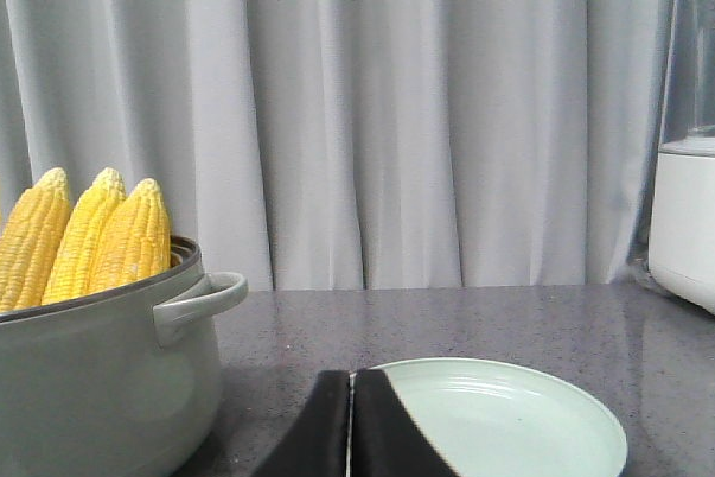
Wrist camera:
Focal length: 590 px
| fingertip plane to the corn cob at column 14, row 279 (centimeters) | 27 |
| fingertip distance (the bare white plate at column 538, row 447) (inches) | 11 |
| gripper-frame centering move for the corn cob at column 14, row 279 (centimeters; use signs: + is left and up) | 23, -8 |
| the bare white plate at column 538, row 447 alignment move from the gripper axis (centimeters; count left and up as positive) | -12, -17 |
